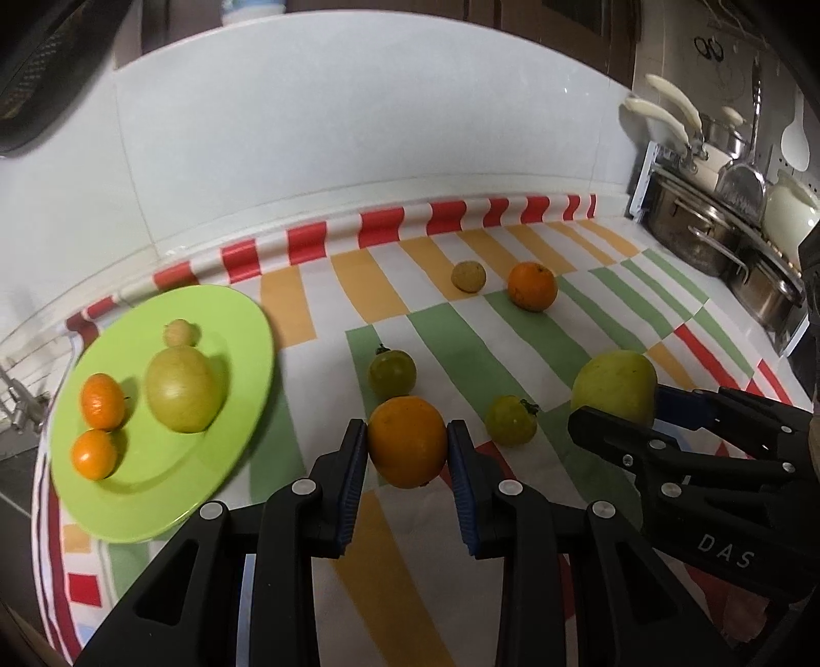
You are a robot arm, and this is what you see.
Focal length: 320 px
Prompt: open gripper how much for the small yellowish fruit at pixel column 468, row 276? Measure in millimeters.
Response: About 30 millimeters.

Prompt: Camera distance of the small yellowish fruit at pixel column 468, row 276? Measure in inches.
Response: About 9.7 inches.

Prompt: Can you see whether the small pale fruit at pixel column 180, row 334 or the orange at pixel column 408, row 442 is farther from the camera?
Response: The small pale fruit.

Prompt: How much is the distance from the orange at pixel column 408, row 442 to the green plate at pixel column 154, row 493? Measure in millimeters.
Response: About 152 millimeters.

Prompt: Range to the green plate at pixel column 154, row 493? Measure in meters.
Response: About 0.121 meters.

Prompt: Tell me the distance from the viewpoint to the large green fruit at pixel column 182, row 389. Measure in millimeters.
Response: About 136 millimeters.

